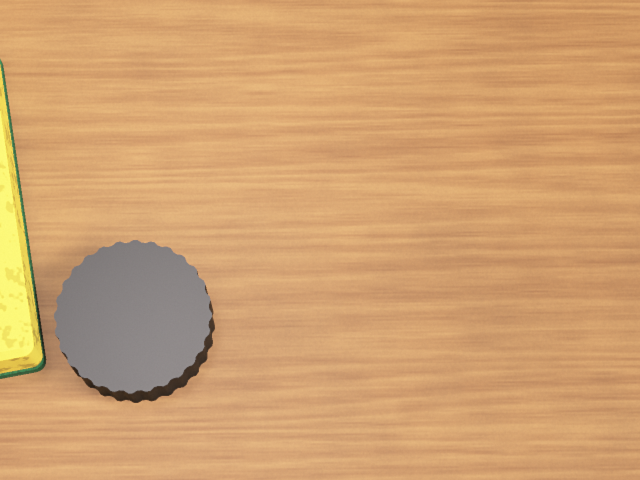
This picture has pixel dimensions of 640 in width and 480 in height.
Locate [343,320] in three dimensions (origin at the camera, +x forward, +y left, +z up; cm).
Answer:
(47.1, -0.7, -2.5)

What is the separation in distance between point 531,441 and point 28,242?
16.5cm

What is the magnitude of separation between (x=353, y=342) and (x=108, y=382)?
7.5 centimetres

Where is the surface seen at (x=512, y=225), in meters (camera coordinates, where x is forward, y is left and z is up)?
(0.480, -0.060, 0.005)

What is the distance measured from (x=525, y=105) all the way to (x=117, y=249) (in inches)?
5.44

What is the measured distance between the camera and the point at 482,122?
0.490m

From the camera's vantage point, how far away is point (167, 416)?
1.516ft

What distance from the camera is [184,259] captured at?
461mm

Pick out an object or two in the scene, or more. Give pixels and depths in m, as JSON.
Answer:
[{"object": "cap", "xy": [135, 321], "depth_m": 0.455}]

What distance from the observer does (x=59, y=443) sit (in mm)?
460

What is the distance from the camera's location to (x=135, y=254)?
1.513 ft

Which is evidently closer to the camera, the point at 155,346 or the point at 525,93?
the point at 155,346

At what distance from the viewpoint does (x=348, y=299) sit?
18.62 inches

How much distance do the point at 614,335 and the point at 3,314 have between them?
0.603 feet

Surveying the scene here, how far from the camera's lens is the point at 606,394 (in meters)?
0.465

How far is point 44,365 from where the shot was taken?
46.5 centimetres

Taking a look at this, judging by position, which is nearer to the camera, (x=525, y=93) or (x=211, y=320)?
(x=211, y=320)
